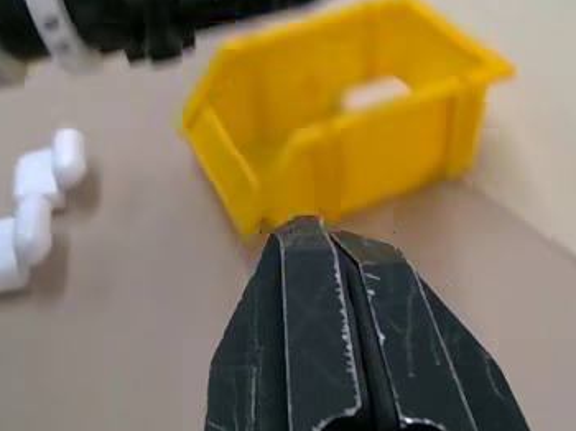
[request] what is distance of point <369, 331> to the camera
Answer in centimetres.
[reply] around 6.7 cm
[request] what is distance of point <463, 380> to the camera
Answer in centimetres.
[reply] around 6.3 cm
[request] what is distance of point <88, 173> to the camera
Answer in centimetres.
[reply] around 44.8 cm
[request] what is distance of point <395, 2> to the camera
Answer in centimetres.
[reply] around 42.4 cm
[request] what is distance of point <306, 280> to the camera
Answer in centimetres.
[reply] around 7.2 cm
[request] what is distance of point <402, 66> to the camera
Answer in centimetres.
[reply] around 44.9 cm
